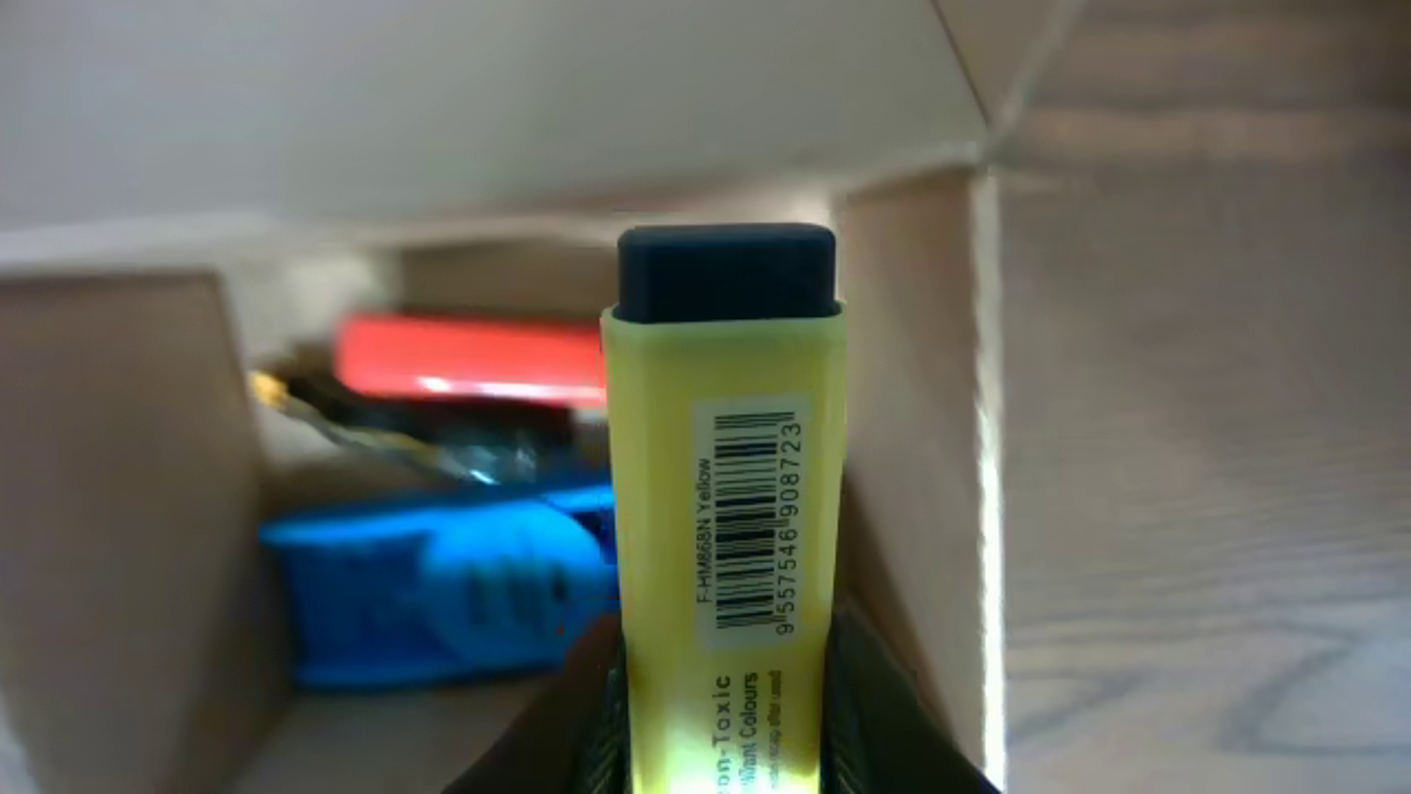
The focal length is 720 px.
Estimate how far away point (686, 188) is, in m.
0.119
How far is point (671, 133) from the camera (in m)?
0.122
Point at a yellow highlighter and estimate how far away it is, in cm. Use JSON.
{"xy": [722, 329], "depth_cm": 6.9}
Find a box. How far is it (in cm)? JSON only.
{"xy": [292, 164], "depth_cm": 11.9}
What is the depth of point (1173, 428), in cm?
24.6
